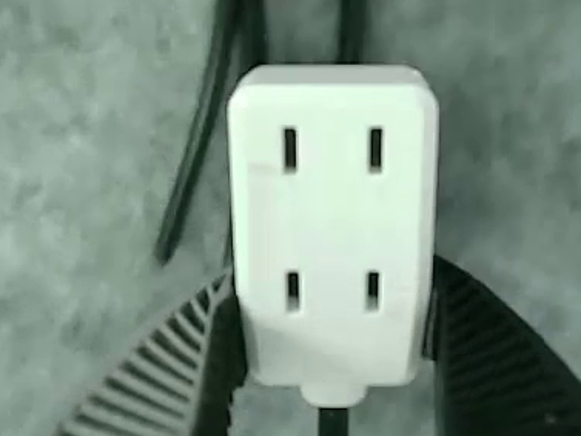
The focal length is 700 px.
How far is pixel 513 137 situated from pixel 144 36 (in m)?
0.07

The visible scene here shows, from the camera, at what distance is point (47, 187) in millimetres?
128

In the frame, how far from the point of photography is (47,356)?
142 mm

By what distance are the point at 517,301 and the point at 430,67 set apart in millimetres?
50

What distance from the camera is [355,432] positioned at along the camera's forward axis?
0.490ft

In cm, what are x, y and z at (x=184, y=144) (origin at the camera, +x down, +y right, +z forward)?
(-1.3, -1.8, 12.2)

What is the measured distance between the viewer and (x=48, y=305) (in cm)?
13.8

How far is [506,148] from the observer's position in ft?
0.40

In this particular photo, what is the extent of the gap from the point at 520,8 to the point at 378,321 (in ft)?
0.18

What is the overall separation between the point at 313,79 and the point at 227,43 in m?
0.03

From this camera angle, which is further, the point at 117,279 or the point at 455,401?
the point at 117,279

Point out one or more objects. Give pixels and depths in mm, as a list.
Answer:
- white outlet socket [330, 205]: 99 mm

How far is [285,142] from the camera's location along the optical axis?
9.6 centimetres

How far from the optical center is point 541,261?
0.13 meters

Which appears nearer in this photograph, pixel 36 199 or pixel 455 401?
pixel 455 401

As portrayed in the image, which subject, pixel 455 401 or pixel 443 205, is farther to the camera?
pixel 443 205

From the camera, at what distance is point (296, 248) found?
0.10 m

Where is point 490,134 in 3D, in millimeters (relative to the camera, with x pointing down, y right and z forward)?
(-14, 35, 120)
